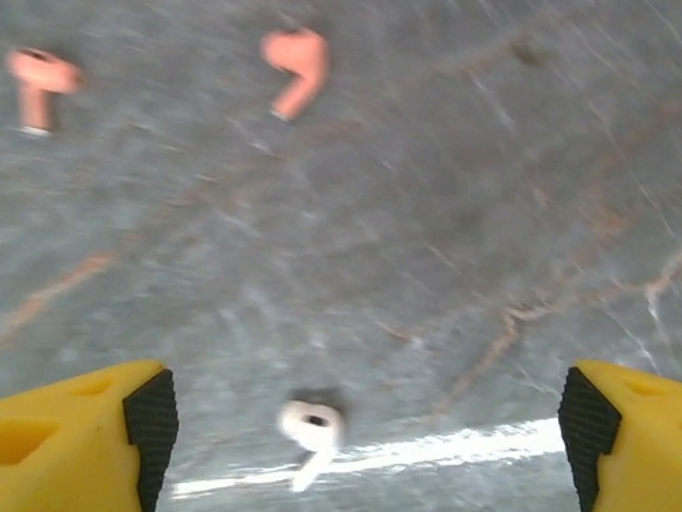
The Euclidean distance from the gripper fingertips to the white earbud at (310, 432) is 4.2in.
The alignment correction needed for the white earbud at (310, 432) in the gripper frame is 0.8in to the left and 3.4in down.
